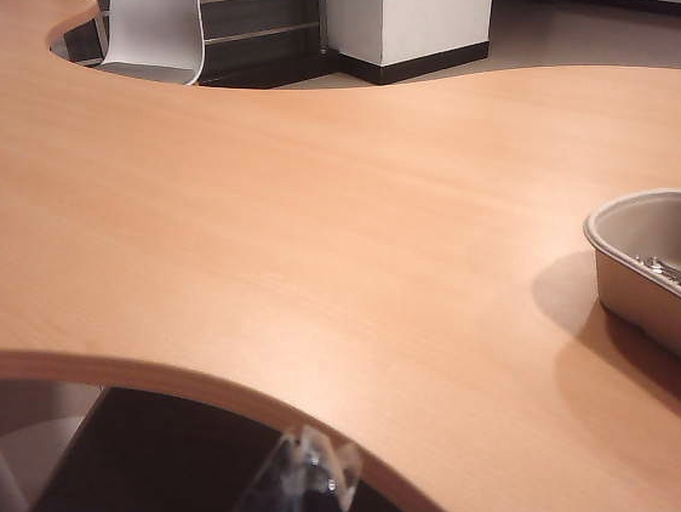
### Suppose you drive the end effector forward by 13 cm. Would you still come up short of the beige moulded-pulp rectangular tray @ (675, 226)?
yep

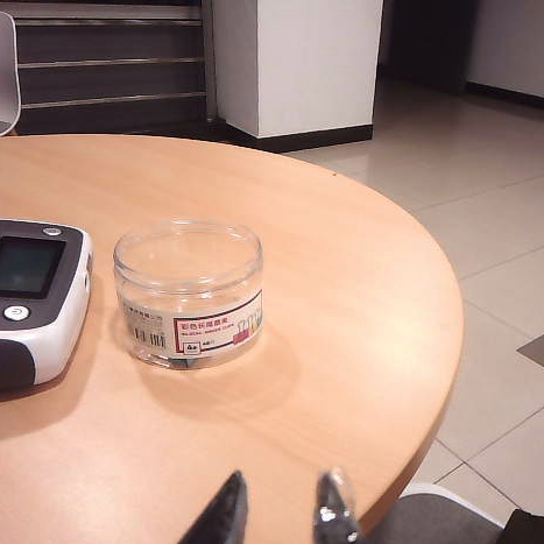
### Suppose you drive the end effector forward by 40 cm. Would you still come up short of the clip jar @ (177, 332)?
nope

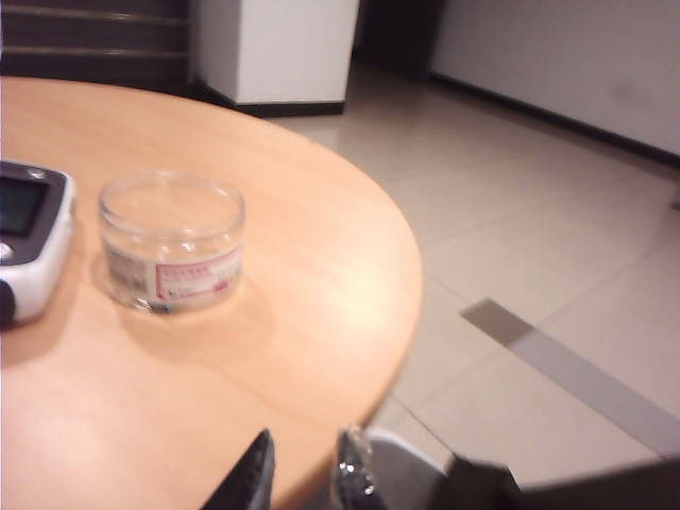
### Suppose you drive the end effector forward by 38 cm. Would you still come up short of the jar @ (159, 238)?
nope

